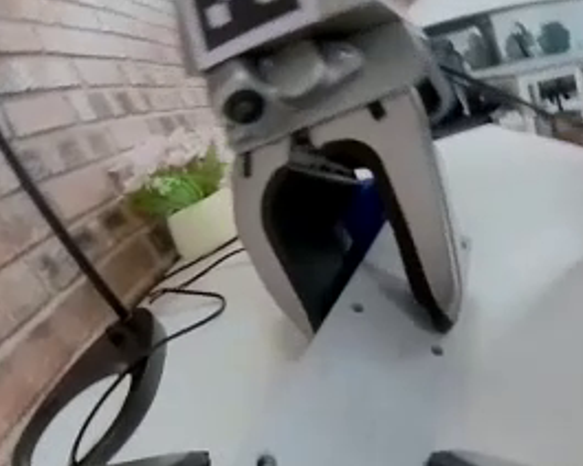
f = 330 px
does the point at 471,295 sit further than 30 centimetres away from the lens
No
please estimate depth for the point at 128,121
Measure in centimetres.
~56.3 centimetres
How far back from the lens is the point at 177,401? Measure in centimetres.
~20.3 centimetres
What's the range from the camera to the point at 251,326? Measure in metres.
~0.257 metres
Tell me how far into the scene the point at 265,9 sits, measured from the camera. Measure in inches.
~4.5 inches
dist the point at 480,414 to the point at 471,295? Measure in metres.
~0.085 metres
